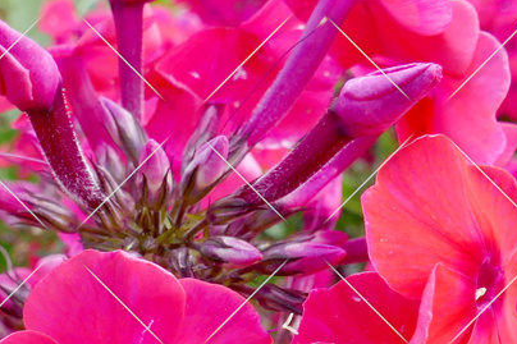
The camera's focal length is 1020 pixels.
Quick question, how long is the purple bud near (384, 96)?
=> 12 millimetres
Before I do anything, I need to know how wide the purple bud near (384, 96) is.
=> 6 millimetres
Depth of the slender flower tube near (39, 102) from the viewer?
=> 112 millimetres
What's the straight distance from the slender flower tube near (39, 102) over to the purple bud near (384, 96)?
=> 37 millimetres
